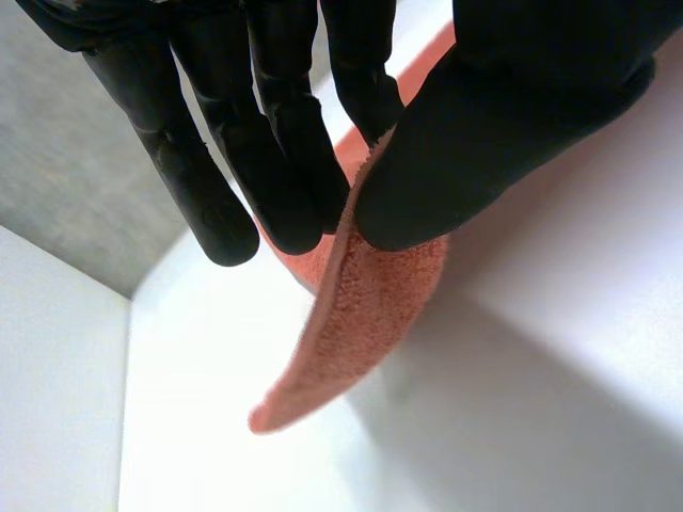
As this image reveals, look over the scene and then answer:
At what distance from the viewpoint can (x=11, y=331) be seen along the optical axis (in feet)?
1.546

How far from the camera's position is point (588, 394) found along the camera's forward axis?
0.182 m

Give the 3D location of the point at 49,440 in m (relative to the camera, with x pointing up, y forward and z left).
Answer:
(-0.175, 0.402, 0.283)

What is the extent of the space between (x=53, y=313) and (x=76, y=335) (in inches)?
1.68

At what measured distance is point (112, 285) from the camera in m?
0.697

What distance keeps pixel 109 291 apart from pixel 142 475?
382 mm

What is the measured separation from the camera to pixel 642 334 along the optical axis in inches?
7.22

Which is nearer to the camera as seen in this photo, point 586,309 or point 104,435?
point 586,309

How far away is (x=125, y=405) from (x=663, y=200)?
54.3 centimetres

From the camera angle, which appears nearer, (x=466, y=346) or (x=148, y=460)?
(x=466, y=346)

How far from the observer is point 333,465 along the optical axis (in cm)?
24.4

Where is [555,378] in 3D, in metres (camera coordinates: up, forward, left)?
(-0.055, 0.194, -0.099)

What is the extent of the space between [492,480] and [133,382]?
0.458 metres

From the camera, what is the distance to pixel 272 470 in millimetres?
276

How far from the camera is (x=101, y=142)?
61.8 cm

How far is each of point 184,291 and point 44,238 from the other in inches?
10.39

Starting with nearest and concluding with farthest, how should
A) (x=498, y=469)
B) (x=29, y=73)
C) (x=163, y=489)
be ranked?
(x=498, y=469) < (x=163, y=489) < (x=29, y=73)

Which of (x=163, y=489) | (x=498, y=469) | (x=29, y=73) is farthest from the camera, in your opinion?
(x=29, y=73)

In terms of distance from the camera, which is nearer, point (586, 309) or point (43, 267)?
point (586, 309)

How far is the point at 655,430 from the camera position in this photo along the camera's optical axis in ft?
0.538

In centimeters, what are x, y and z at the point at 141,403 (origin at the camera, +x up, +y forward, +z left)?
(-16.1, 46.3, 22.4)

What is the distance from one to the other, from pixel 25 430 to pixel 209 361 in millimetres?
180

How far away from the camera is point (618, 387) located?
17.8cm
